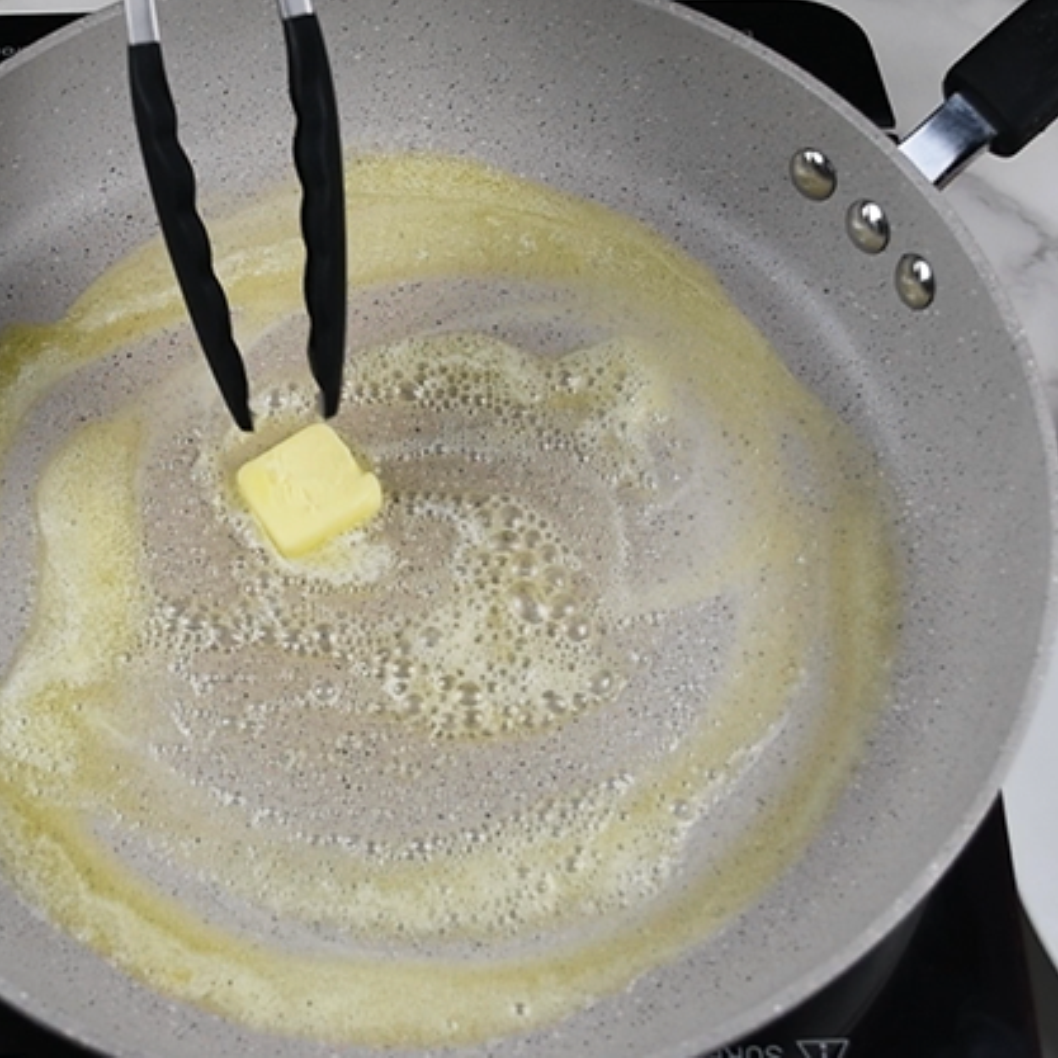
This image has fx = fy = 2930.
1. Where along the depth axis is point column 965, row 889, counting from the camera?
65.4 cm
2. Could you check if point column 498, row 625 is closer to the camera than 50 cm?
no
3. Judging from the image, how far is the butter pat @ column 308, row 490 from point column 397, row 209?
10.2 cm
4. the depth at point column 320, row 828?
66.7 cm
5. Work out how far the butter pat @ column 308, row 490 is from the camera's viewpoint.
69.0 cm
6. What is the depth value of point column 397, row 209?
75.8 cm
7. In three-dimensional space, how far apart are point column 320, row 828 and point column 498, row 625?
6.6 cm
